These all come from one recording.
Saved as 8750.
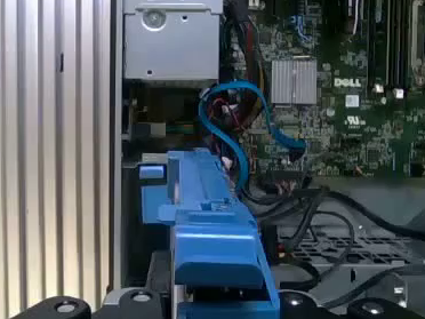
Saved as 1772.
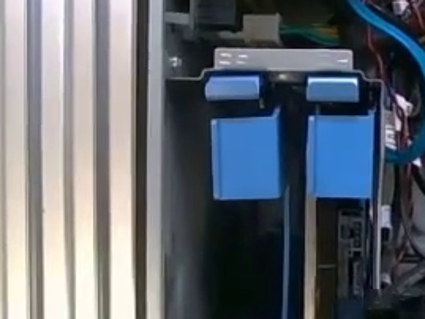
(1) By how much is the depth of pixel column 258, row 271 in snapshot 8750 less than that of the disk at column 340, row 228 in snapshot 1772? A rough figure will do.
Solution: 10 centimeters.
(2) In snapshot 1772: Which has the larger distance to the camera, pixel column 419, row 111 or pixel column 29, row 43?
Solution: Pixel column 29, row 43.
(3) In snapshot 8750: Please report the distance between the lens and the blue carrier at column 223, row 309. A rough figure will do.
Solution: 10 centimeters.
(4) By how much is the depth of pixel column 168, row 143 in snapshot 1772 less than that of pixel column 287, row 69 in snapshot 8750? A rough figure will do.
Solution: 24 centimeters.
